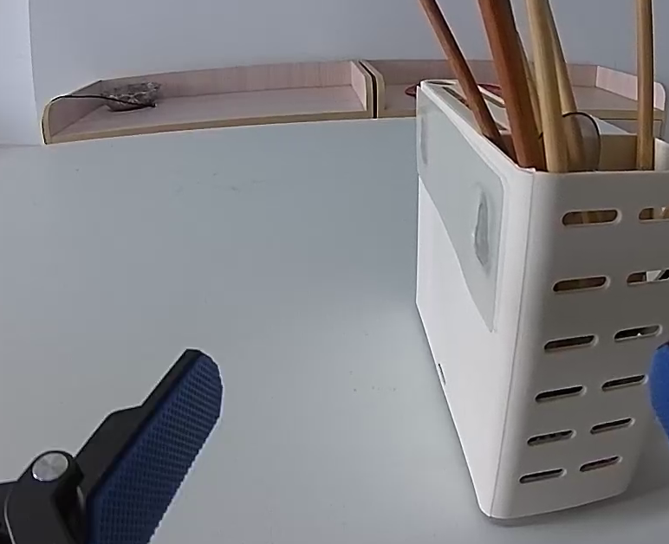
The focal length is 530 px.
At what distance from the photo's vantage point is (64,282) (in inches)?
17.74

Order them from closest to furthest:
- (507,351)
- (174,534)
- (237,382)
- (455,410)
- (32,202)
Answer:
(507,351), (174,534), (455,410), (237,382), (32,202)

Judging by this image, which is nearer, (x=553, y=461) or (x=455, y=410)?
(x=553, y=461)

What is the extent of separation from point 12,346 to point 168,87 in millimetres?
1381

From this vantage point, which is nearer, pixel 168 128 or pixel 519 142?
pixel 519 142

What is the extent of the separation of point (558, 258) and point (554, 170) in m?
0.030

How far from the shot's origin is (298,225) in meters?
0.548

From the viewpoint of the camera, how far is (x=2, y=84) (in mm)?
1688

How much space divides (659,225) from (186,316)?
0.332m

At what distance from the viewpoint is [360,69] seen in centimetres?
132.8

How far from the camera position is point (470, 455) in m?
0.246

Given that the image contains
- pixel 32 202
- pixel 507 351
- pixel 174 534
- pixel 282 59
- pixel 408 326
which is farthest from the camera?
pixel 282 59

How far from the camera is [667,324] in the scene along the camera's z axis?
0.596ft

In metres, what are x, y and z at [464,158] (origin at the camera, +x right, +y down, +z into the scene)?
(0.055, -0.049, 0.221)

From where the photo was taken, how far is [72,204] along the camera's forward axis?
63.9cm

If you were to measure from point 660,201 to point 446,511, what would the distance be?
16.6 centimetres

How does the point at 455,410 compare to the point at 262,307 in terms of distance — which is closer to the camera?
the point at 455,410

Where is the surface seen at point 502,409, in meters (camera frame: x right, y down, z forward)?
(0.065, 0.057, 0.203)

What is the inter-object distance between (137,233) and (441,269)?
0.375 meters

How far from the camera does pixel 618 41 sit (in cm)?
155.2

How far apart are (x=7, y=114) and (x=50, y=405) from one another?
193.5cm

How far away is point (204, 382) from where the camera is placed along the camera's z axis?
0.116 metres

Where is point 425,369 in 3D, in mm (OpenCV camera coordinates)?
(55, 62, 329)
